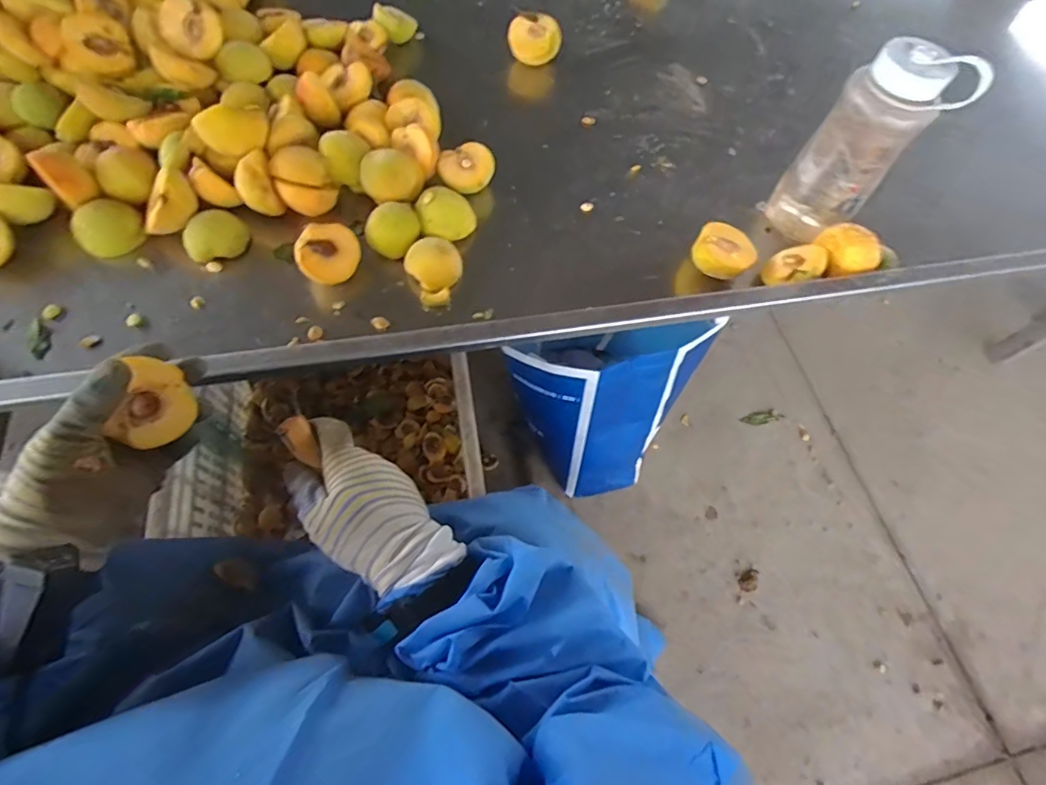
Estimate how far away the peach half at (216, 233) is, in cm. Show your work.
Opposite edges: (181, 237), (250, 237)
Real span ≈ 7.6 cm
Span in pixels = 250 − 181 = 69 px
Focal length ≈ 510 px
Depth = focal length × real span ÷ span in pixels = 510 × 7.6 ÷ 69 = 56.2 cm
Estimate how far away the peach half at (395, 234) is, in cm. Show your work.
Opposite edges: (393, 202), (393, 260)
Real span ≈ 6.5 cm
Span in pixels = 260 − 202 = 58 px
Depth = focal length × real span ÷ span in pixels = 510 × 6.5 ÷ 58 = 57.2 cm
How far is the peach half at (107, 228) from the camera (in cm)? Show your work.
Opposite edges: (69, 228), (143, 228)
Real span ≈ 8.3 cm
Span in pixels = 143 − 69 = 74 px
Depth = focal length × real span ÷ span in pixels = 510 × 8.3 ÷ 74 = 57.2 cm
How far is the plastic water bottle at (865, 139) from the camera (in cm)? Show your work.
Opposite edges: (779, 233), (969, 54)
Real span ≈ 27.8 cm
Span in pixels = √((969 − 779)² + (233 − 54)²) = 261 px
Depth = focal length × real span ÷ span in pixels = 510 × 27.8 ÷ 261 = 54.3 cm
